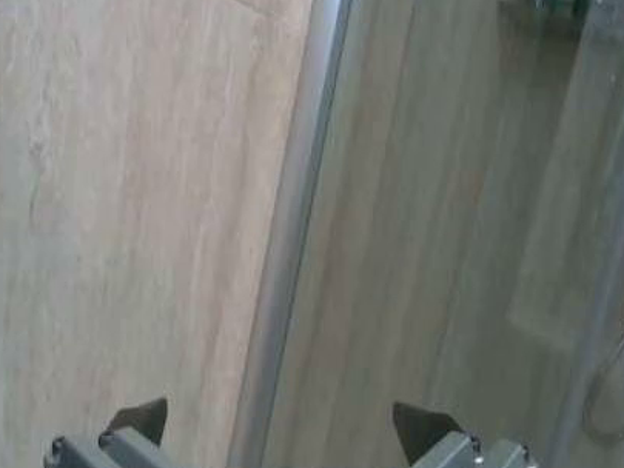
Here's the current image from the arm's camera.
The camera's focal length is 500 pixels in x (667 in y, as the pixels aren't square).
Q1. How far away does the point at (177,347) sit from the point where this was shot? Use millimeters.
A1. 606mm

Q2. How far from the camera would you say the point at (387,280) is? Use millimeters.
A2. 642mm

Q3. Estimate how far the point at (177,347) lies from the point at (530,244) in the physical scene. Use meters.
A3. 0.412m

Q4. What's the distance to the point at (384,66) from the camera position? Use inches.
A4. 25.6in

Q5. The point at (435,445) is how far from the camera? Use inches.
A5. 5.7in

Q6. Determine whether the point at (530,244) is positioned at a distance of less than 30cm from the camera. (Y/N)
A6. N

